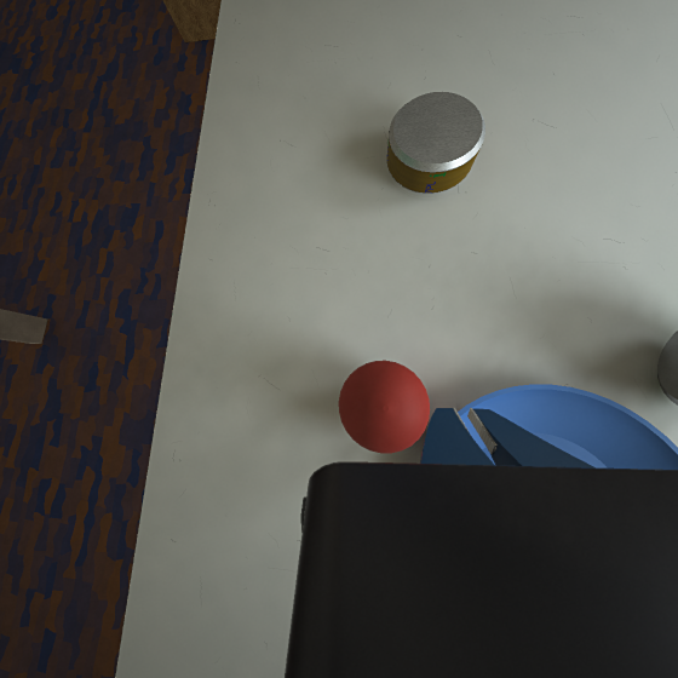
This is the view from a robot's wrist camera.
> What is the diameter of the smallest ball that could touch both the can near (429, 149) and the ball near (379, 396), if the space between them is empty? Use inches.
7
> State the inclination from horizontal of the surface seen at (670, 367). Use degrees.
90
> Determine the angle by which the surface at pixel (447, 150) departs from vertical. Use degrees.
90
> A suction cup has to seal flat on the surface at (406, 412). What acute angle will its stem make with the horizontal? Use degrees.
67
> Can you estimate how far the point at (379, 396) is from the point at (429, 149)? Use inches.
9
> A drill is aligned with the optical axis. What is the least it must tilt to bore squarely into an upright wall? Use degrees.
77
